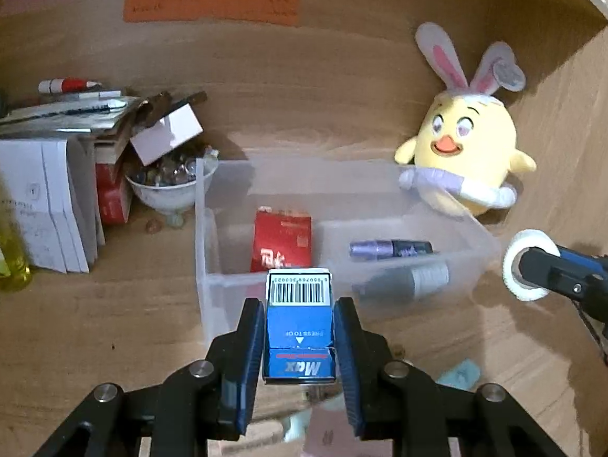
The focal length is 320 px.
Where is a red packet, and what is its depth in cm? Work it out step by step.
Location: (281, 239)
Edge pixels: (253, 239), (312, 238)
Size in the image = sqrt((312 - 253)^2 + (239 - 238)^2) = 59 px
Real size: about 5.6 cm
Distance = focal length * real size / size in the image = 320 * 5.6 / 59 = 30.4 cm
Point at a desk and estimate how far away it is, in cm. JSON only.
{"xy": [91, 334], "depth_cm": 20.8}
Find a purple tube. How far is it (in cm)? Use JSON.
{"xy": [389, 248], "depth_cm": 30.9}
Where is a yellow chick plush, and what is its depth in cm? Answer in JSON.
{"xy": [469, 151], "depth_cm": 35.7}
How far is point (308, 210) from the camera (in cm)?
36.5
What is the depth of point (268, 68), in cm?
36.0
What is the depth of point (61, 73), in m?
0.270
